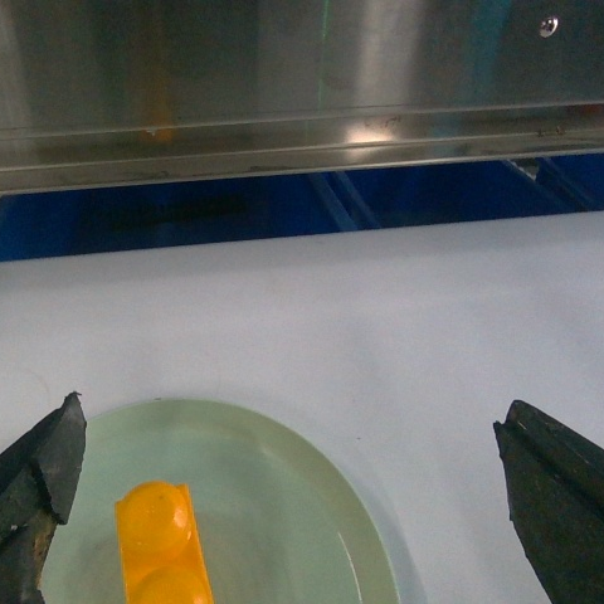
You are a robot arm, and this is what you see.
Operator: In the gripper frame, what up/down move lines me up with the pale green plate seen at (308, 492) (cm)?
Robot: The up/down offset of the pale green plate seen at (308, 492) from the tool axis, in the gripper's own frame, is 12.5 cm down.
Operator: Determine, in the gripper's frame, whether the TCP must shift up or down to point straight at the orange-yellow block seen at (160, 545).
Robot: In gripper coordinates, pointing straight at the orange-yellow block seen at (160, 545) requires the gripper to move down.
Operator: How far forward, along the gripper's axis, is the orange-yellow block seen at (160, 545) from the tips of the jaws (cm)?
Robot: 3.5 cm ahead.
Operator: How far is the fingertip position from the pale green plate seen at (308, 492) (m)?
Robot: Roughly 0.155 m.
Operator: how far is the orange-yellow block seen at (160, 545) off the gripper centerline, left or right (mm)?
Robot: Roughly 37 mm left for the orange-yellow block seen at (160, 545).
